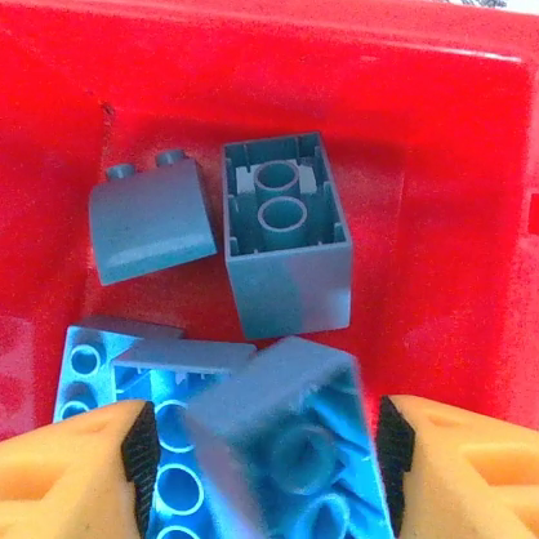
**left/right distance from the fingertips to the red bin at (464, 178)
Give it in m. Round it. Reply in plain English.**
To line the gripper up with the red bin at (464, 178), it needs to move 0.04m right.

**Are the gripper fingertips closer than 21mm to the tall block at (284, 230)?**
no

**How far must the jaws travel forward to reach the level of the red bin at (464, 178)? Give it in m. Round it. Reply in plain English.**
The axial distance from the jaws to the red bin at (464, 178) is 0.04m.

